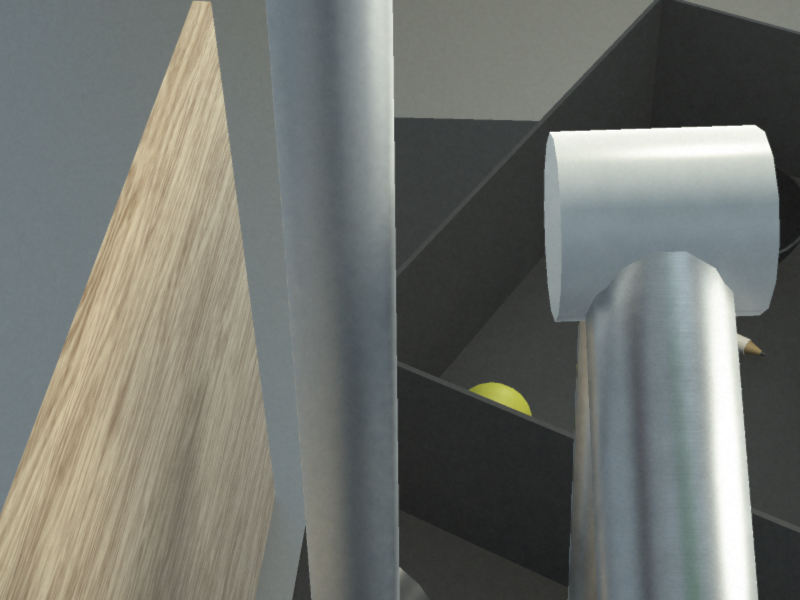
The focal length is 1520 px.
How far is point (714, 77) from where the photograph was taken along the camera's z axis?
1.575 m

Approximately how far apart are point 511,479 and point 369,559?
0.873 ft

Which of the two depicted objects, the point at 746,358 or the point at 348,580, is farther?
the point at 746,358

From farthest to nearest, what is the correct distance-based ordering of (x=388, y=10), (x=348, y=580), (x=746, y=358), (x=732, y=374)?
(x=746, y=358) > (x=348, y=580) > (x=732, y=374) > (x=388, y=10)

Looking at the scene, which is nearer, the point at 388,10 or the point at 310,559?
the point at 388,10

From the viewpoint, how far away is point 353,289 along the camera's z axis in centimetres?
76.9

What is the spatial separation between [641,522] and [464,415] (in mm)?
449

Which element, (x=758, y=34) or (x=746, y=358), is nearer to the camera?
(x=746, y=358)

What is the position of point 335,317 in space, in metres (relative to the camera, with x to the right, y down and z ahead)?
(-0.033, 0.009, 0.781)

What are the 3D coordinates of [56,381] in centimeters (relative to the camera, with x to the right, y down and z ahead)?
(-27.3, 6.5, 120.5)

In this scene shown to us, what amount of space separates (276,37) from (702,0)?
2617 millimetres

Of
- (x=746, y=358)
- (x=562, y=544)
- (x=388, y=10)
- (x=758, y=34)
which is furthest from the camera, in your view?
(x=758, y=34)

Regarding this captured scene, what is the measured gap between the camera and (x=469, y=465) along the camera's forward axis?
1183 millimetres

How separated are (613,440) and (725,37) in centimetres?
90.5

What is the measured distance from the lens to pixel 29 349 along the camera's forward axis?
242.2cm

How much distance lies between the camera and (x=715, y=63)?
1.564 metres

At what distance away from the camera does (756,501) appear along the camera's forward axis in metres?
1.263

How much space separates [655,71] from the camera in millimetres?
1611

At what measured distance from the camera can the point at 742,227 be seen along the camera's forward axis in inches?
29.37

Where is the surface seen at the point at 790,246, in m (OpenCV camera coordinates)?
(0.363, -0.050, 1.412)

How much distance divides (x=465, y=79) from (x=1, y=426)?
1169mm

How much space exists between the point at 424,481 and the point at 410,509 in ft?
0.150

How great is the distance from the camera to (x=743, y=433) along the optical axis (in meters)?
0.735
